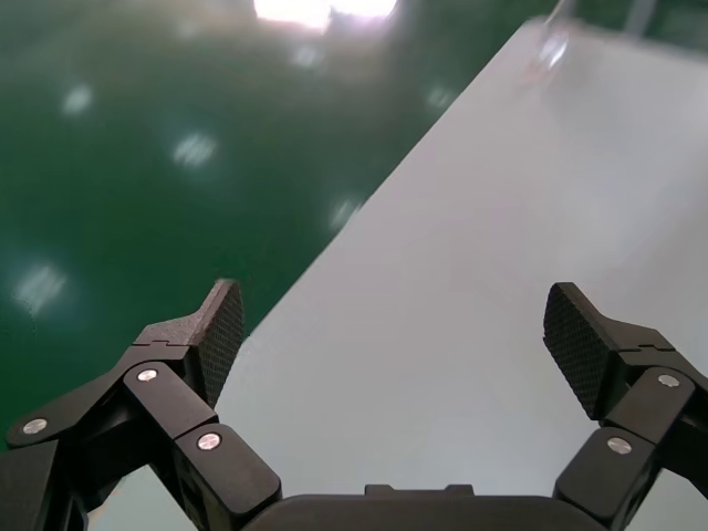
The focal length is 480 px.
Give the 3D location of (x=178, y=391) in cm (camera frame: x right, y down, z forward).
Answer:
(-3.6, 2.6, 10.0)

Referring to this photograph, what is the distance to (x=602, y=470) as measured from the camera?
0.08 m

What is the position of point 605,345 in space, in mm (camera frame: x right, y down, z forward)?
(63, 20, 117)

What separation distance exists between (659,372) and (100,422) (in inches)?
4.73

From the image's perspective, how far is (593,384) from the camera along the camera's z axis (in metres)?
0.12

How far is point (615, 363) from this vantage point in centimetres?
11.6

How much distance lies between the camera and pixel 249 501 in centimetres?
7.3

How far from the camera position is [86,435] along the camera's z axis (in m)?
0.10

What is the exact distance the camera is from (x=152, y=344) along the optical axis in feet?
0.39

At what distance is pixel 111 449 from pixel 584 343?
0.388ft

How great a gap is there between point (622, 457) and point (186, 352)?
93mm

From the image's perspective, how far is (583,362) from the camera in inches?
5.10

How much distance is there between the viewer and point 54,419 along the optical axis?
9.4 cm
